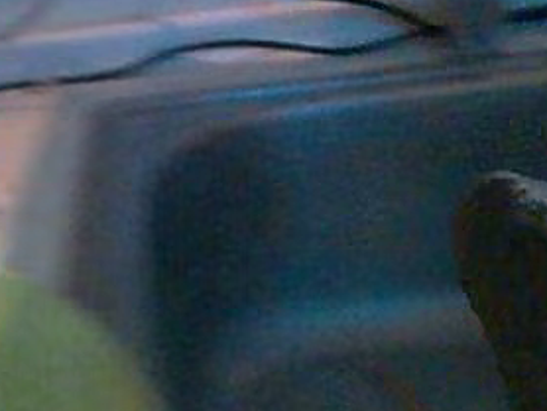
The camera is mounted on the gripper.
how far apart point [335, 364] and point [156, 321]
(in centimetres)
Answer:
25.7 cm
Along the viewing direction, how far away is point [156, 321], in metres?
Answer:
0.319 m
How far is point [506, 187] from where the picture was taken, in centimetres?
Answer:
10.3 cm
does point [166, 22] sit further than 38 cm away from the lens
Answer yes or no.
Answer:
yes
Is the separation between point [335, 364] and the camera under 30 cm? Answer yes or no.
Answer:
no
